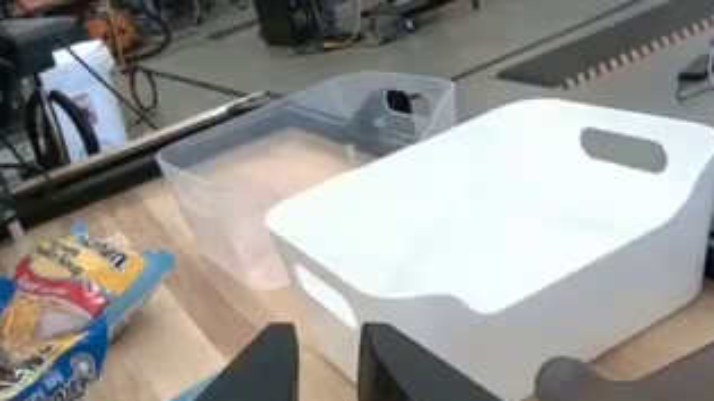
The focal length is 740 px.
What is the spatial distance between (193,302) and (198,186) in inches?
3.12

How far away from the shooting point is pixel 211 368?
1.358ft

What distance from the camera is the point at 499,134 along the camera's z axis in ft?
1.592

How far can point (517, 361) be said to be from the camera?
344 mm

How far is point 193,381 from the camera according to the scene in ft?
1.335

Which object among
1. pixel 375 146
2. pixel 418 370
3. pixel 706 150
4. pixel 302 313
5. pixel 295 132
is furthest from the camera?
pixel 295 132

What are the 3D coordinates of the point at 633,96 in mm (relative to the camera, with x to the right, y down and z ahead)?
(1087, -411, 3088)

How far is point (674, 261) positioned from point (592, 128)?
10.5 centimetres

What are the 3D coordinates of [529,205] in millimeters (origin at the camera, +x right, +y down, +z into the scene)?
(114, 4, 515)

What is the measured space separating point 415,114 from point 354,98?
0.095 metres

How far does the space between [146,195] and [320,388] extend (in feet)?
1.405

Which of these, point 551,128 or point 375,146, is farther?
point 375,146

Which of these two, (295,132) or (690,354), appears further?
(295,132)

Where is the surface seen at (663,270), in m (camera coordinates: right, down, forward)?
(0.148, 0.035, 0.377)

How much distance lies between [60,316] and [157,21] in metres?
4.870

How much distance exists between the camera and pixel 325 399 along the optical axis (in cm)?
36.5

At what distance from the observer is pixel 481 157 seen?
485 mm

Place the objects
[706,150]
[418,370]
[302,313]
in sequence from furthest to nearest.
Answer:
[302,313], [706,150], [418,370]

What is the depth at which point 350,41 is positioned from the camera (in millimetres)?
4589

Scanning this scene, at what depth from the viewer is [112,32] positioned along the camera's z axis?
4698 millimetres

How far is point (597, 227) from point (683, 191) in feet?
0.370

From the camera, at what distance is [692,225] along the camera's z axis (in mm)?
377

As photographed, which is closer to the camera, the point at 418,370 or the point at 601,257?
the point at 418,370
